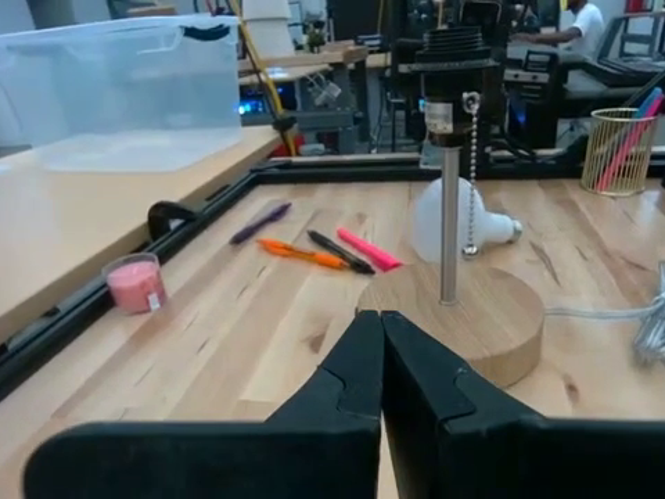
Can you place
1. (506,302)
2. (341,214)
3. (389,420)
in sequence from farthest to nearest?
(341,214), (506,302), (389,420)

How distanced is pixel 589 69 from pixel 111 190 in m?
1.069

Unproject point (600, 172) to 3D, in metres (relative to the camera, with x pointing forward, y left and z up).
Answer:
(0.585, -0.358, 0.103)

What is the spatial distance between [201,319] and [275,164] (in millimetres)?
455

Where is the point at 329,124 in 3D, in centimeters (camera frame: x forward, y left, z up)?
(219.5, 1.6, 61.2)

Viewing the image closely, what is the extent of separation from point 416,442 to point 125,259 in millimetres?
446

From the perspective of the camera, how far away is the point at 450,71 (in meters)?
0.254

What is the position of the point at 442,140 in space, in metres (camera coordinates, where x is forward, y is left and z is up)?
(0.278, -0.069, 0.068)

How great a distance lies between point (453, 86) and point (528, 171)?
0.459 meters

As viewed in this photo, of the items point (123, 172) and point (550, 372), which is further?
point (123, 172)

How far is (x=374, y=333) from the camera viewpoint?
0.087m

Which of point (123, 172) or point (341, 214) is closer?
point (341, 214)

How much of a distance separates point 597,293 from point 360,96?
2.210 metres

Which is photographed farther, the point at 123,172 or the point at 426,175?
the point at 123,172

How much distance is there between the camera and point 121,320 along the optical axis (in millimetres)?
428

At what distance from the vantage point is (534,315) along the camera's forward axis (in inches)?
12.74

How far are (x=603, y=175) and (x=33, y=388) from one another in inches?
26.33

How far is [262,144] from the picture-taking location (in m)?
1.001

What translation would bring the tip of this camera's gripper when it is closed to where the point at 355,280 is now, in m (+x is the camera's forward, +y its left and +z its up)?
(0.339, -0.010, -0.011)

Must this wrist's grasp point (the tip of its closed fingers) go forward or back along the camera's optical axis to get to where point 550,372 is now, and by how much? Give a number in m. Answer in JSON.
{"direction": "forward", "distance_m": 0.195}

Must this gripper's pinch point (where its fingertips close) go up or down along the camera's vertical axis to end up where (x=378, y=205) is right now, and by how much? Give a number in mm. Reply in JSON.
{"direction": "up", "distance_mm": 81}

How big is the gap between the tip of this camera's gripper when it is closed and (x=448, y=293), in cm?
24.1

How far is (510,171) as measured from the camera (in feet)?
2.178

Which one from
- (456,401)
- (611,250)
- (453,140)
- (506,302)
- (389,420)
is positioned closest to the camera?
(456,401)

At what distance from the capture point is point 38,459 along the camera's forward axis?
0.117 feet

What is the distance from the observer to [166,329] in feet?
1.335

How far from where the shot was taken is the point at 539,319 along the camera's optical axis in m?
0.320
